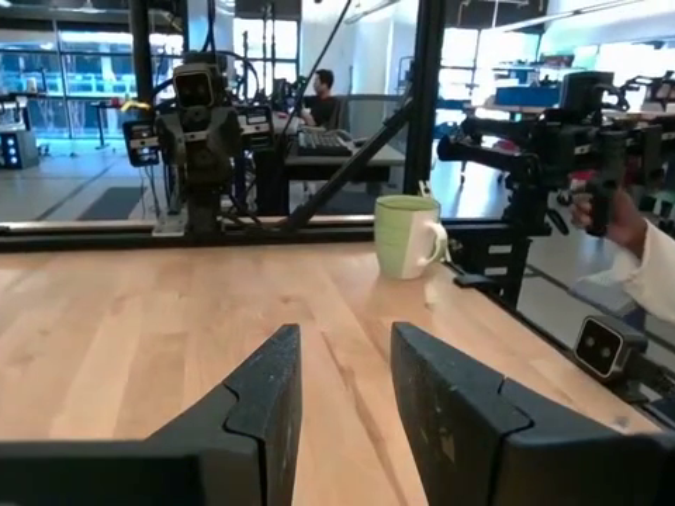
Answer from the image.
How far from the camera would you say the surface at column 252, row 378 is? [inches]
Estimated at 3.0 inches.
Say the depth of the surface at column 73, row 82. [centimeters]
482.3 centimeters, roughly.
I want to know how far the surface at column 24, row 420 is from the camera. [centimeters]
Looks like 32.6 centimeters.
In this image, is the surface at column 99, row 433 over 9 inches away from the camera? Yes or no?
Yes.
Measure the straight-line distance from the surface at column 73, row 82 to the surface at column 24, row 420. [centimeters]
Roughly 562.2 centimeters in a straight line.
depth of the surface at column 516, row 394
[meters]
Approximately 0.071 meters.
